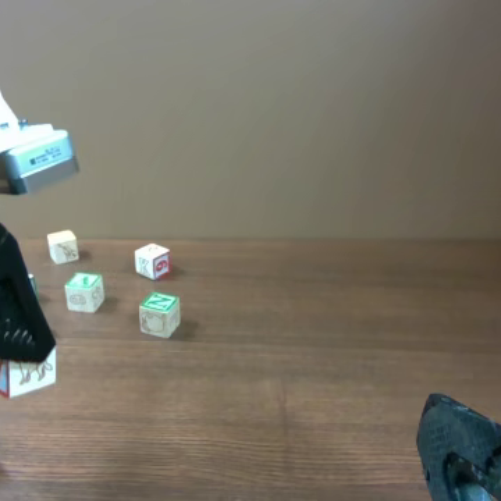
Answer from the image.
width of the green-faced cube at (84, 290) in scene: 3.8 centimetres
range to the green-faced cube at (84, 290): 45.8 centimetres
